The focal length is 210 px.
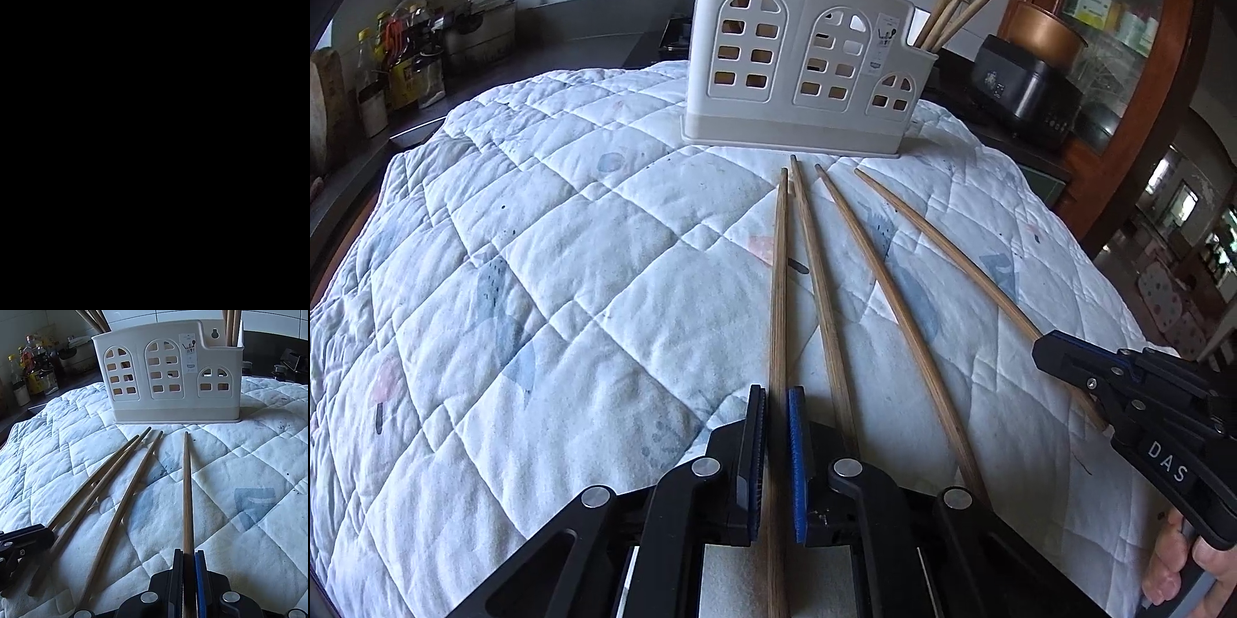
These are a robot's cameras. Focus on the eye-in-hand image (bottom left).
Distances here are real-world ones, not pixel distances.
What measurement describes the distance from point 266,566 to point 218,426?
0.194 metres

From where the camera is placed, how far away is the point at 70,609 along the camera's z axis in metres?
0.120

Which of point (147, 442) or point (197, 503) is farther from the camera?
point (147, 442)

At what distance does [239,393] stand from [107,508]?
0.212 m

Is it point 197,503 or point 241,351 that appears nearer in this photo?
point 197,503

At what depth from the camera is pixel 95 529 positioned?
0.570 ft

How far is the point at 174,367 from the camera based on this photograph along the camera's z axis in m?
0.250

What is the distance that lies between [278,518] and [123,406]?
253 millimetres

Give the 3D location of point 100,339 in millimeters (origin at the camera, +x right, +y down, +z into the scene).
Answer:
(-77, -168, 247)

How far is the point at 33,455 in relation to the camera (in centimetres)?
31.8

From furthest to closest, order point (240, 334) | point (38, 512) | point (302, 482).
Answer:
point (240, 334)
point (38, 512)
point (302, 482)

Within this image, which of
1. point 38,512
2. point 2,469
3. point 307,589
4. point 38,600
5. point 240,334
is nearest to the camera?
point 307,589

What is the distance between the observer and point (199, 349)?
0.741ft

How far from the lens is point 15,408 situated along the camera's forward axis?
800mm

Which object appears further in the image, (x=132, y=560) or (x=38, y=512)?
(x=38, y=512)

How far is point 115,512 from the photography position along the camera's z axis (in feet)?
0.589

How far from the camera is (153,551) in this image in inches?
5.83

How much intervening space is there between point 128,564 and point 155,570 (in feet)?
0.070

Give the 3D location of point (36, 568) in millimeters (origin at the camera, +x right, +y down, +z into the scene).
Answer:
(-106, 83, 149)

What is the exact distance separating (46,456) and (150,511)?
8.24 inches

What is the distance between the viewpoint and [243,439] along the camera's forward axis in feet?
0.789

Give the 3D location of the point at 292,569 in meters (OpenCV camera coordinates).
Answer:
(0.095, 0.070, 0.112)

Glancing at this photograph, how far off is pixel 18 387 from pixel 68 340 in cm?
33.5
